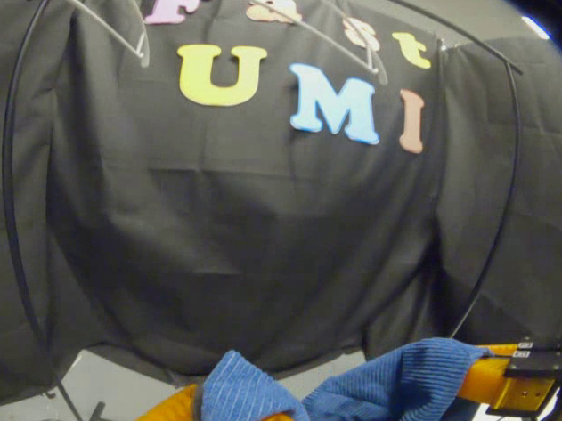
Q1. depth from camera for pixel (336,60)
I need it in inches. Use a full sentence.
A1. Pixel (336,60) appears at a camera distance of 37.2 in.

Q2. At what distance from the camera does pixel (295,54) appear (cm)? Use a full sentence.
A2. From where the picture was taken, pixel (295,54) is about 91.0 cm away.

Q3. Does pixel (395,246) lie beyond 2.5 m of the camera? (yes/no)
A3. no

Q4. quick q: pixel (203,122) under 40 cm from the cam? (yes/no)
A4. no

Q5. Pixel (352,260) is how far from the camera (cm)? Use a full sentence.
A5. Pixel (352,260) lies at roughly 104.4 cm from the camera.

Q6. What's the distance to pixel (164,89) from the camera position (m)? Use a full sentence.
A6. Pixel (164,89) sits 0.835 m from the camera.

